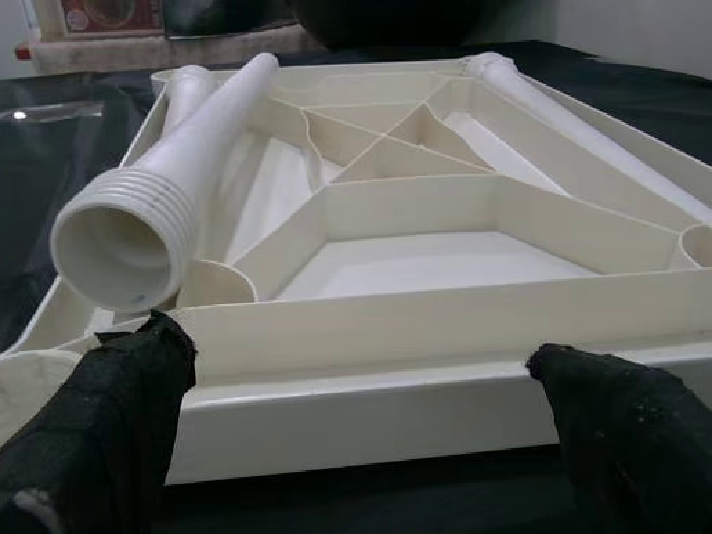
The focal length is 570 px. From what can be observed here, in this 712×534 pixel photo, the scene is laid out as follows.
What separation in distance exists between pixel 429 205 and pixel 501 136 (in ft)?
0.494

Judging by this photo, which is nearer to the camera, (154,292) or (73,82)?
(154,292)

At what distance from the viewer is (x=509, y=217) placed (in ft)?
1.000

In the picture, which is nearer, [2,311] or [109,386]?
[109,386]

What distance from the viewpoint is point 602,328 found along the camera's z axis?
7.58 inches

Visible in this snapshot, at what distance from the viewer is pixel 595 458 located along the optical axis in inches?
3.23

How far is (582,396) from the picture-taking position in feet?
0.287

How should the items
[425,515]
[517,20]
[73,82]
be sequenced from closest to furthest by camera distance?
[425,515] → [73,82] → [517,20]

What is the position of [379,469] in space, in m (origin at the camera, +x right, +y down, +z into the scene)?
(0.008, 0.065, 0.180)

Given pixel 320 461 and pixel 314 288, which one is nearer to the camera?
pixel 320 461

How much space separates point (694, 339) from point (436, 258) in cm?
12.4

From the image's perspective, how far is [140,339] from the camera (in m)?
0.087

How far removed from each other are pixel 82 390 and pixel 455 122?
1.413ft

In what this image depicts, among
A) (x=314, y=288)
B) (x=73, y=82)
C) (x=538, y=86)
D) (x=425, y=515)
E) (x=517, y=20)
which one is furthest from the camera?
(x=517, y=20)

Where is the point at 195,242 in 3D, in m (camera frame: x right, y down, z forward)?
(-0.061, -0.009, 0.213)

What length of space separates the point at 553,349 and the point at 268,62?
0.443 meters

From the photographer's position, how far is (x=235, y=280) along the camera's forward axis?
0.211 metres

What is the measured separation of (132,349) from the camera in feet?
0.270

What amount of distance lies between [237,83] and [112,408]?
0.362 meters

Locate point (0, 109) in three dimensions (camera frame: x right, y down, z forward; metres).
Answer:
(-0.369, -0.163, 0.577)

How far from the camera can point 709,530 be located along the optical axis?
0.201 feet

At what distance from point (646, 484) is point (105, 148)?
1.566ft

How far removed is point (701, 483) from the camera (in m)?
0.063
